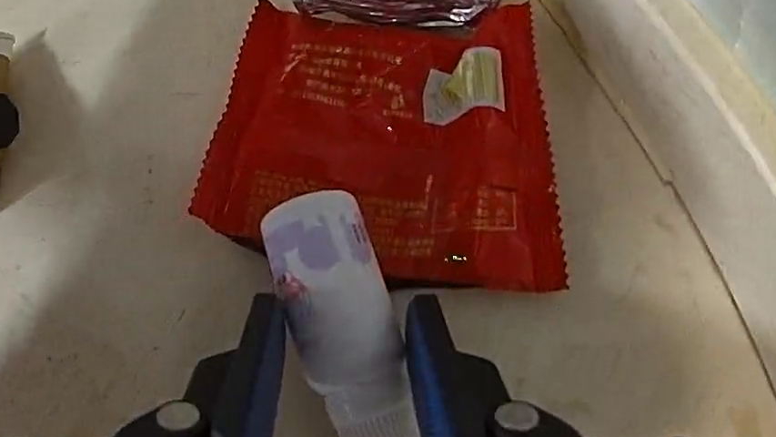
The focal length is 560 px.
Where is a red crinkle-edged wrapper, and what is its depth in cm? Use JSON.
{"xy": [388, 158], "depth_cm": 14.7}
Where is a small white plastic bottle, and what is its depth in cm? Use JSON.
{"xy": [343, 313], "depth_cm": 11.4}
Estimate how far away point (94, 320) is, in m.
0.150
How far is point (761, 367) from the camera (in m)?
0.110
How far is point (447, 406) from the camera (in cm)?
8.1
